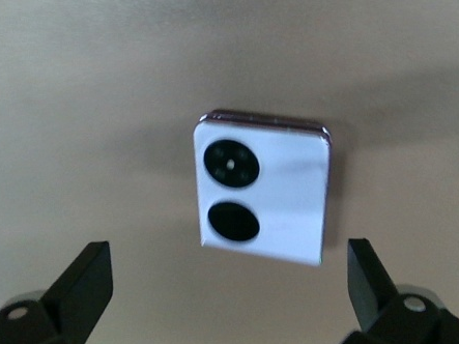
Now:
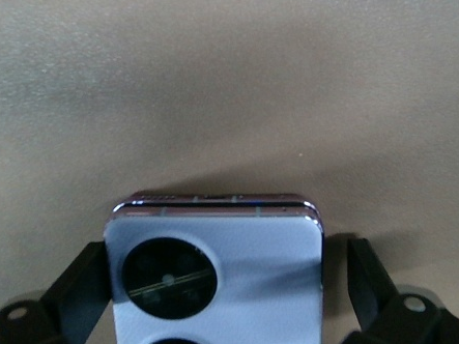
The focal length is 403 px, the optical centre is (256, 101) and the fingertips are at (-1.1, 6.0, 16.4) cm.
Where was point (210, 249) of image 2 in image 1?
[256, 149]
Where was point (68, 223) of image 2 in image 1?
[172, 124]
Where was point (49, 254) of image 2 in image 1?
[160, 142]
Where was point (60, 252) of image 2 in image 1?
[167, 141]
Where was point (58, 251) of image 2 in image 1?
[166, 141]
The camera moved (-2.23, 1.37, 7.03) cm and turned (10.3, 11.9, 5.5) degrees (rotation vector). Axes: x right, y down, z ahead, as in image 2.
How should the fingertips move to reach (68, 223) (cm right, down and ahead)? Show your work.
In image 1: (172, 124)
Lens distortion: small, but there's too little parallax to triangulate reliably
Depth ≈ 14.8 cm
Right of the camera = (x − centre x) × depth ÷ focal length = (68 − 256) × 14.8 ÷ 403 = -6.9 cm
Down from the camera = (y − centre y) × depth ÷ focal length = (223 − 101) × 14.8 ÷ 403 = 4.5 cm
From the fingertips = (right, down, depth) − fingertips = (-6.9, 4.5, 14.8) − (-1.1, 6.0, 16.4) = (-5.8, -1.5, -1.6) cm
Between the fingers? no
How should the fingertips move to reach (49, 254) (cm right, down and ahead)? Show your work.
In image 1: (160, 142)
Lens distortion: small, but there's too little parallax to triangulate reliably
Depth ≈ 15.1 cm
Right of the camera ≈ -7.9 cm
Down from the camera ≈ 5.8 cm
From the fingertips = (right, down, depth) − fingertips = (-7.9, 5.8, 15.1) − (-1.1, 6.0, 16.4) = (-6.8, -0.2, -1.3) cm
Between the fingers? no
